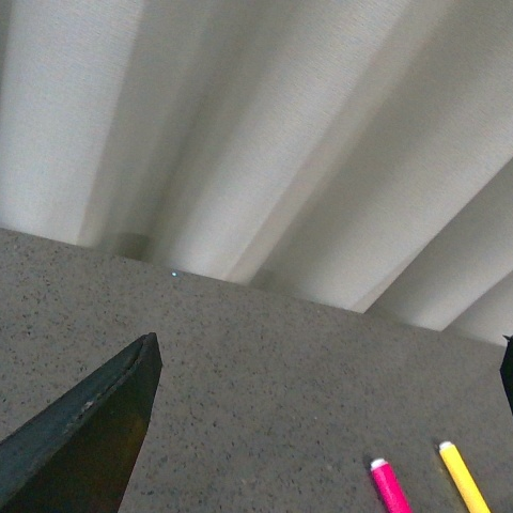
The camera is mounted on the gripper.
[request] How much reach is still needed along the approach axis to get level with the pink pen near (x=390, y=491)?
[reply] 11.8 centimeters
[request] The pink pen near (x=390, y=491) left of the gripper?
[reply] nope
